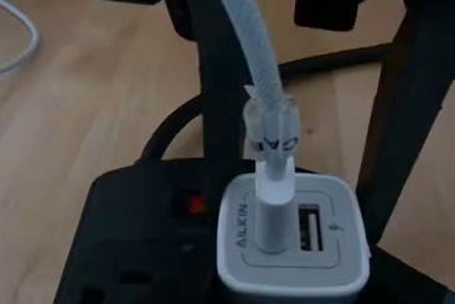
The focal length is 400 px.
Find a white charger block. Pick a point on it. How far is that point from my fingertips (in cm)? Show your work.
Where the fingertips would meet: at (279, 255), depth ≈ 11.0 cm
White charger block: at (293, 287), depth ≈ 7.9 cm
Ahead = object depth - fingertip depth = 7.9 - 11.0 = -3.1 cm
Right of the fingertips ≈ 0.0 cm
Down from the fingertips ≈ 0.1 cm
Straight-line distance = √(ahead² + right² + down²) = √((-3.1)² + 0.0² + 0.1²) = 3.1 cm
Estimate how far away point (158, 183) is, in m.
0.159
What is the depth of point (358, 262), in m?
0.082
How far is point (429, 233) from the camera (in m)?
0.165
